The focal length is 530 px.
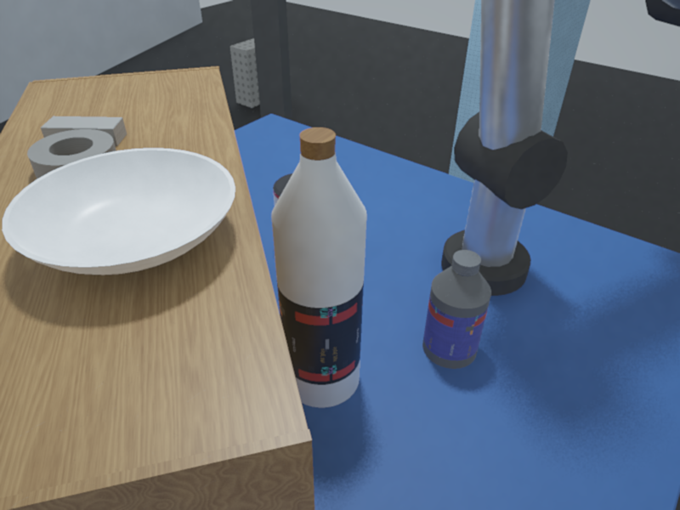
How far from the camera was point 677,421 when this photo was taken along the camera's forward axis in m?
0.59

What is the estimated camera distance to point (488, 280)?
725mm

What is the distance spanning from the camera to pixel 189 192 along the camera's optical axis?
0.37 meters

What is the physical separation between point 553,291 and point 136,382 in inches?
25.34

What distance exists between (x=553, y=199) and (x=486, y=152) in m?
2.19

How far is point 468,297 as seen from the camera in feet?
1.90

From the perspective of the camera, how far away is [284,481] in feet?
0.80

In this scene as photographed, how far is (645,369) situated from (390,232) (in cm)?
40.5

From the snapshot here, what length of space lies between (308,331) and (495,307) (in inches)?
12.58

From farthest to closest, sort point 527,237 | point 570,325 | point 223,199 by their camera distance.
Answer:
point 527,237 → point 570,325 → point 223,199

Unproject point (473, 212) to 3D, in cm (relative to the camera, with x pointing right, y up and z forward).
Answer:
(18.1, 5.7, 71.8)

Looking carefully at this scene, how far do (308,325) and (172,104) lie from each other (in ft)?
0.85

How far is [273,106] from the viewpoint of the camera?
77.78 inches

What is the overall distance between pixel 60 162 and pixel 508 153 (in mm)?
470

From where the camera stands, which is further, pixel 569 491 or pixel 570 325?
pixel 570 325

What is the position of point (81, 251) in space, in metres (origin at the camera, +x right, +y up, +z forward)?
(-0.161, 0.002, 0.329)

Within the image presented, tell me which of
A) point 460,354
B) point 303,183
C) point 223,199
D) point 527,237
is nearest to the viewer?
point 223,199

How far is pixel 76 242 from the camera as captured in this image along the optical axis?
33.6 centimetres

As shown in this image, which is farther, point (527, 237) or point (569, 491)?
point (527, 237)

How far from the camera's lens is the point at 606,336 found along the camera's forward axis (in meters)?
0.69

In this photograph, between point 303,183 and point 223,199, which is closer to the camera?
point 223,199

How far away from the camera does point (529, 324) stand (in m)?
0.70

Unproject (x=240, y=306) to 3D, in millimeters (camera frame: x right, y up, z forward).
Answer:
(-56, -29, 297)
